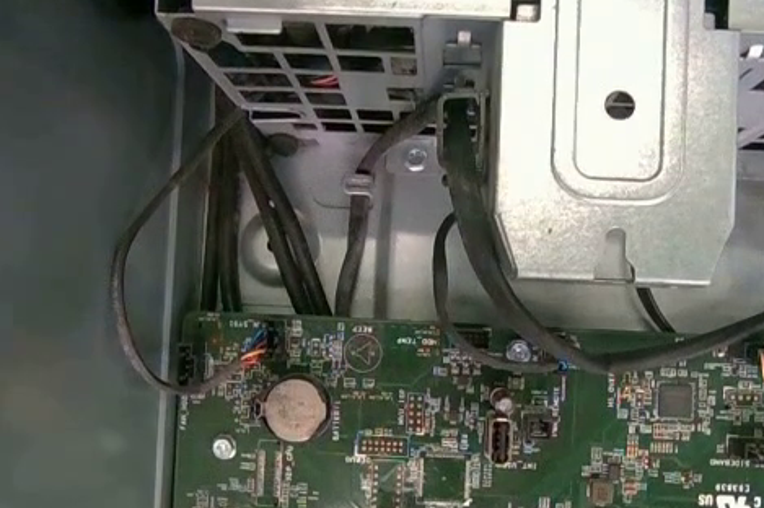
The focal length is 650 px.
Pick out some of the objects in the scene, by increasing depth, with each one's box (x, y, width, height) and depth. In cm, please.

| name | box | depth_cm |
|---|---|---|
| silver metal bracket | [435, 88, 54, 80] | 15.0 |
| black cable | [334, 93, 106, 225] | 18.2 |
| black cable | [635, 287, 41, 45] | 21.4 |
| black cable | [236, 122, 96, 194] | 21.6 |
| black cable | [432, 213, 127, 161] | 21.6 |
| black cable | [233, 129, 80, 185] | 22.1 |
| silver metal bracket | [344, 171, 31, 29] | 22.3 |
| black cable | [200, 143, 28, 168] | 22.5 |
| black cable | [218, 143, 25, 170] | 22.7 |

